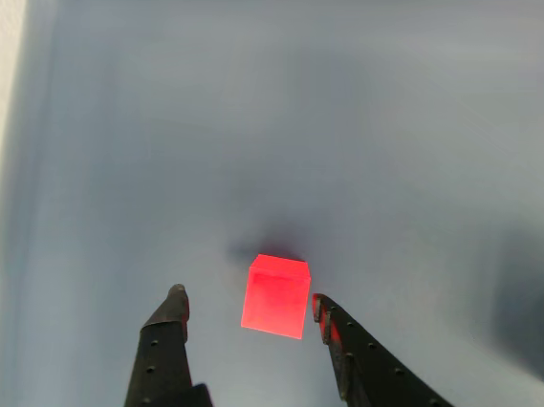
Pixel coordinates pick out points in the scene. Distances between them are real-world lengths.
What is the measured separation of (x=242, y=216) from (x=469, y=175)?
0.150m

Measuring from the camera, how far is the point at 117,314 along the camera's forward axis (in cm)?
15.7

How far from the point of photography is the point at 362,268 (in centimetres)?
15.6

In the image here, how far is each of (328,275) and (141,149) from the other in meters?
0.150

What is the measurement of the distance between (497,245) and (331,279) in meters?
0.110

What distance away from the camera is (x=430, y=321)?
0.155 m

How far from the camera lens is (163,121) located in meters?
0.155

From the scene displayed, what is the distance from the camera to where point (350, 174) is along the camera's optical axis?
0.511ft

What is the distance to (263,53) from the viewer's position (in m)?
0.152

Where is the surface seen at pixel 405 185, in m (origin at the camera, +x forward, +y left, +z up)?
(0.155, -0.087, 0.011)

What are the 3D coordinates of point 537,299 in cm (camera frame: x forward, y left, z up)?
(15.3, -17.4, -6.3)

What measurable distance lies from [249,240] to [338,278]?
0.064 metres

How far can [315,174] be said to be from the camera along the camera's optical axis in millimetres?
156

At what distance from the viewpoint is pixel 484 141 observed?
154 millimetres

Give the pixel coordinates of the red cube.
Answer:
[275,298]
